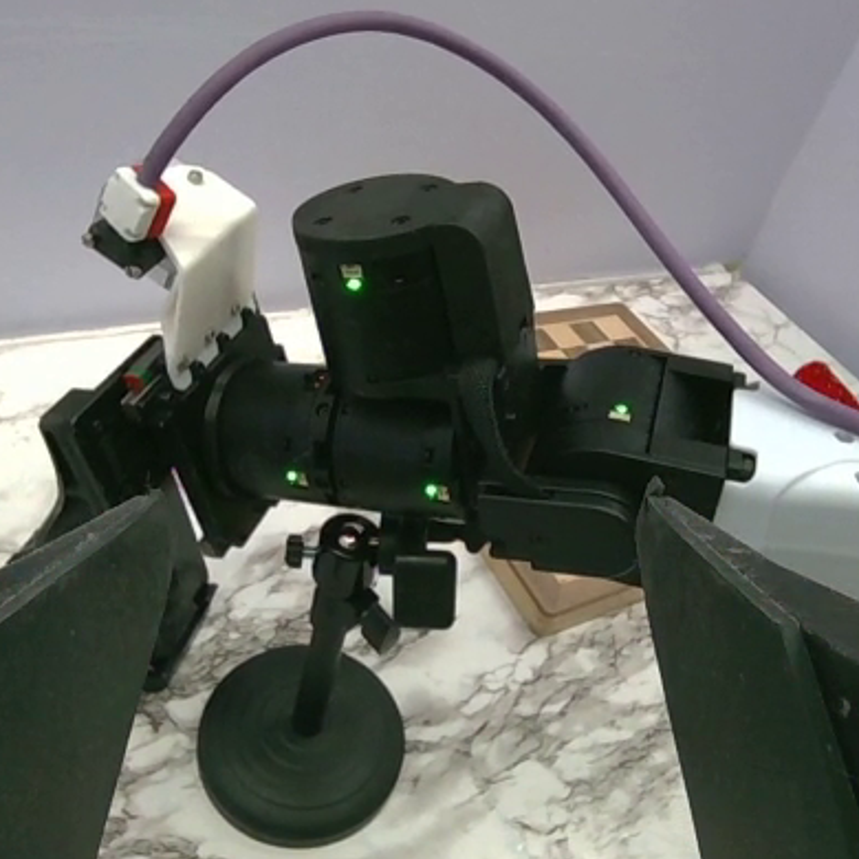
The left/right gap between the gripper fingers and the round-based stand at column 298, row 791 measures 6.6 centimetres left.
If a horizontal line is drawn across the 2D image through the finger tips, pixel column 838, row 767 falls below it.
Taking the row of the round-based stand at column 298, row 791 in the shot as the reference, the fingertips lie above it.
